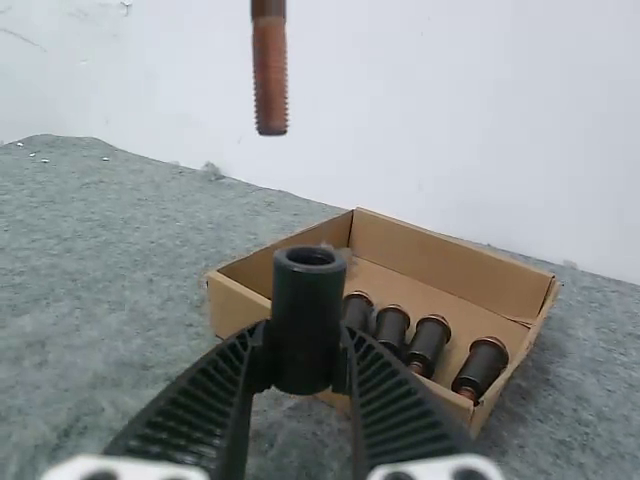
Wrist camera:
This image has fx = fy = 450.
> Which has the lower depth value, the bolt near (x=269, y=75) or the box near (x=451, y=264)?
The bolt.
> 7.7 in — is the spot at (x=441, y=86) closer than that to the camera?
No.
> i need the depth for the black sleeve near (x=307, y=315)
4.5 in.
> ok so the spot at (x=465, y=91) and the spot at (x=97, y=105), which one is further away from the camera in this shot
The spot at (x=97, y=105).
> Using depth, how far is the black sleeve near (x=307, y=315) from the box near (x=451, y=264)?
9.1 in.
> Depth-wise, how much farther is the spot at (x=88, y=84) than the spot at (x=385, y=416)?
20.5 in.
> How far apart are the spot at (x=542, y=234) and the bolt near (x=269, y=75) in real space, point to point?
14.0 in.
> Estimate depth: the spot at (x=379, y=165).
17.9 in.
